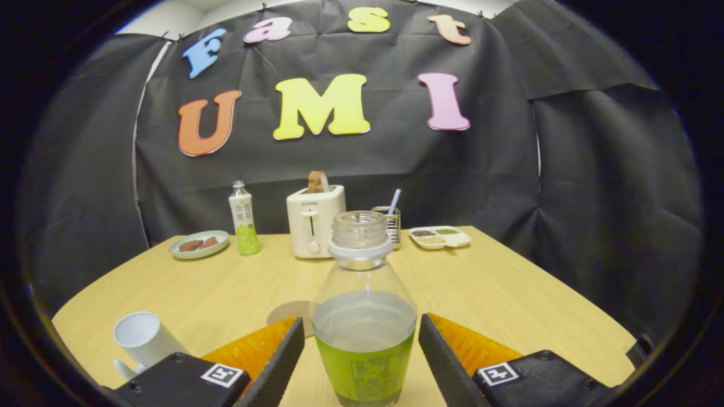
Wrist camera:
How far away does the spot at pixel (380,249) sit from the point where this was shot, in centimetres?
11cm.
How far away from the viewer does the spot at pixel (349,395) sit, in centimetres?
10cm.
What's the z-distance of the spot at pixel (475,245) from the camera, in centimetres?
54cm.
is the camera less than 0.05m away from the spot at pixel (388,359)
Nope.
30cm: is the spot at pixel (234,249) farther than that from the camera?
Yep.
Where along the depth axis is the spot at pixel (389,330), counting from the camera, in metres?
0.10m.
